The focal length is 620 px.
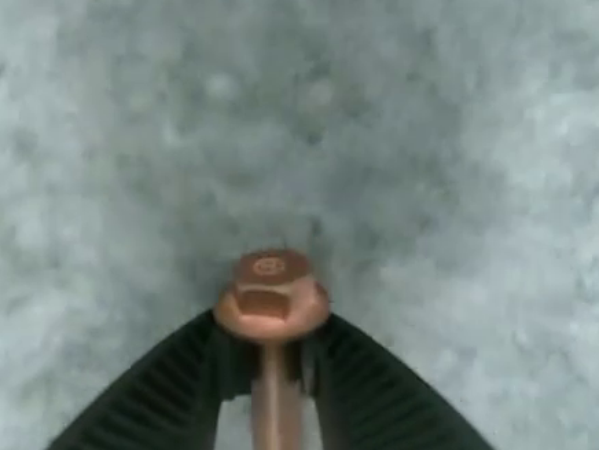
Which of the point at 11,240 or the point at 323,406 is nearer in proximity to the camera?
the point at 323,406

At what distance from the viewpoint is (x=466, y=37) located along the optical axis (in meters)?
0.116

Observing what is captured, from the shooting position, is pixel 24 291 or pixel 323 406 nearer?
pixel 323 406

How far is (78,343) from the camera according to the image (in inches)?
5.23

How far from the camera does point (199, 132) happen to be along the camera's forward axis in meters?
0.120

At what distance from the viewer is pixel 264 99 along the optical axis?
11.8 centimetres

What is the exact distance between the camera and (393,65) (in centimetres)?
11.7

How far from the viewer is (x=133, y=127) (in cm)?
11.9

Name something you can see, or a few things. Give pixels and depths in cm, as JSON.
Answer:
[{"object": "copper bolt", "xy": [268, 296], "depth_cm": 11.3}]

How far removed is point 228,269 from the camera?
0.128 metres

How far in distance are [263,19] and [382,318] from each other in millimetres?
66

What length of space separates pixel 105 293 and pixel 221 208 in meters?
0.031

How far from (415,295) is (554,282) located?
0.029 m

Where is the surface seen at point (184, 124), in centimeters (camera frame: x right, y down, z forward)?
(-2.2, -1.9, 11.9)

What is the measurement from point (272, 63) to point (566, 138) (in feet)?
0.195

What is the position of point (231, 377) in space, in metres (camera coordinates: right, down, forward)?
(-0.012, 0.028, 0.114)

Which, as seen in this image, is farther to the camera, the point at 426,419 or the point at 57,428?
the point at 57,428

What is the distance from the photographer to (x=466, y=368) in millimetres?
138
